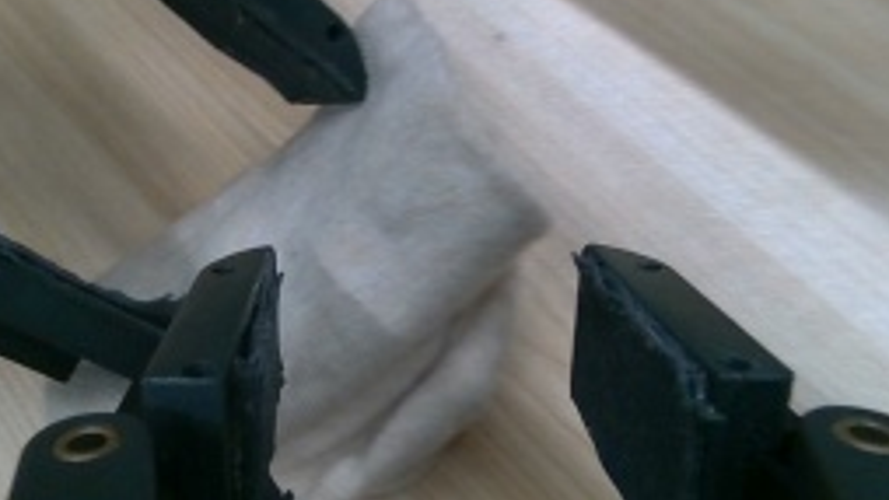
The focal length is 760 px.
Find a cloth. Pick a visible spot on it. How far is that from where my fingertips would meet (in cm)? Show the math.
Where the fingertips would meet: pixel (423, 295), depth ~ 11.2 cm
Cloth: pixel (393, 208), depth ~ 9.3 cm
Ahead = object depth - fingertip depth = 9.3 - 11.2 = -1.9 cm
Right of the fingertips ~ -0.5 cm
Down from the fingertips ~ -1.2 cm
Distance = sqrt(ahead**2 + right**2 + down**2) = sqrt((-1.9)**2 + (-0.5)**2 + (-1.2)**2) = 2.3 cm
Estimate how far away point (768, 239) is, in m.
0.136
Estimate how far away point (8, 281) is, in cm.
9.9
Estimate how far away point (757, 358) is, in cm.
6.9
